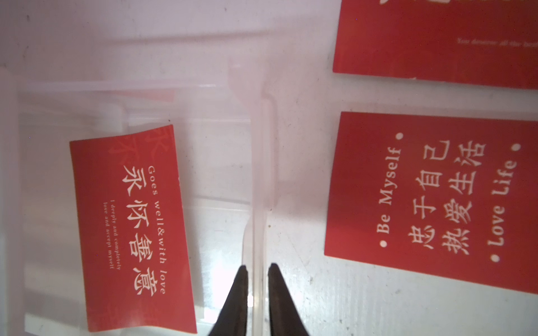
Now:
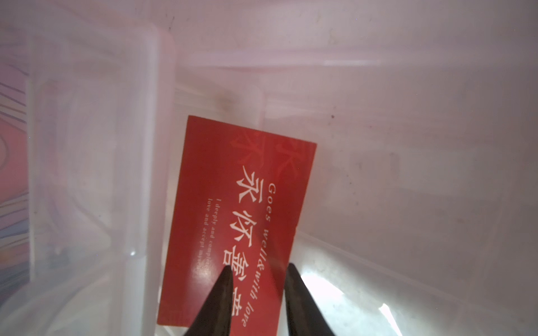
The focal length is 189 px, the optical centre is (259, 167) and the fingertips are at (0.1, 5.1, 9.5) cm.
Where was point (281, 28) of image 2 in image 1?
[128, 62]
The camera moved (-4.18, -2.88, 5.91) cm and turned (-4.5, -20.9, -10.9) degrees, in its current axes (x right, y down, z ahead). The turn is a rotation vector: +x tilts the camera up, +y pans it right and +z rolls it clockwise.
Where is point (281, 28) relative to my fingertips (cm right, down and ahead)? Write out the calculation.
Same point in image 1: (128, 62)
Lens distortion: small
With the camera's turn undone = (128, 62) rotated by (4.5, 20.9, 10.9) degrees = (229, 44)
Parallax in x = 229 - 281 = -52 px
Pixels from centre = 229 - 259 = -30 px
Depth = (focal length × move right - pixels from centre × move ahead) / parallax = (189 × (-4.18) - (-30) × 5.91) / (-52) = (-790.02 - (-177.3)) / (-52) = -612.72 / (-52) = 11.8 cm
Right of the camera ≈ 1.4 cm
Down from the camera ≈ -8.1 cm
From the fingertips = (right, down, depth) - fingertips = (1.4, -8.1, 11.8) - (0.1, 5.1, 9.5) = (1.3, -13.2, 2.3) cm
Would closing now pinch that exact spot? no
